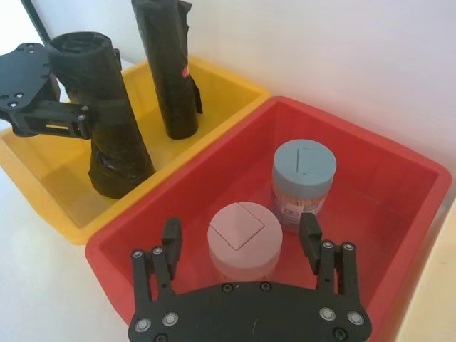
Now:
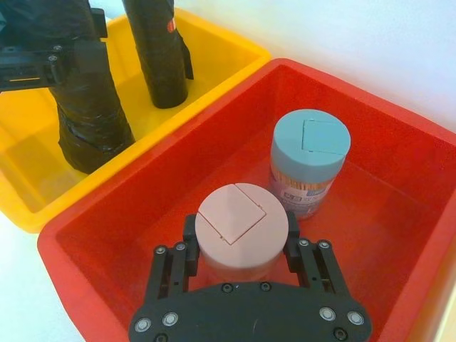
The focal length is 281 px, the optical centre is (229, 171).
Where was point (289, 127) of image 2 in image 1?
[286, 154]
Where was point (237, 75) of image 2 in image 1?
[241, 112]
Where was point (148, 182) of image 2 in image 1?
[170, 202]
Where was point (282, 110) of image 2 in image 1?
[281, 139]
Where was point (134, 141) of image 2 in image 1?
[154, 170]
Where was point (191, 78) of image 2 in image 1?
[201, 112]
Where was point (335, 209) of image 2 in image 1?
[329, 223]
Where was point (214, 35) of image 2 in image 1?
[221, 77]
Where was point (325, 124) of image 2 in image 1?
[315, 151]
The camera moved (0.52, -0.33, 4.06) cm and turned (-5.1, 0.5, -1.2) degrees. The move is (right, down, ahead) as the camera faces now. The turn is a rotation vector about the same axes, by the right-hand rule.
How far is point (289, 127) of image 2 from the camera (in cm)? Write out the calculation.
In image 1: (286, 154)
Lens distortion: small
With the camera's turn undone = (286, 154) rotated by (5.1, -0.5, 1.2) degrees = (285, 130)
Disparity in x = 285 - 289 = -4 px, too small to triangulate
Depth by eye ≈ 18.4 cm
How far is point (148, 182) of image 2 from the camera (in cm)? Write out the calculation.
In image 1: (170, 202)
Lens distortion: small
With the camera's turn undone = (170, 202) rotated by (5.1, -0.5, 1.2) degrees = (167, 176)
Disparity in x = 167 - 148 = 19 px
Pixels from centre = 167 - 229 = -62 px
Depth = (focal length * move right - pixels from centre * move ahead) / disparity = (281 * 0.52 - (-62) * 4.06) / 19 = (146.12 - (-251.72)) / 19 = 397.84 / 19 = 20.9 cm
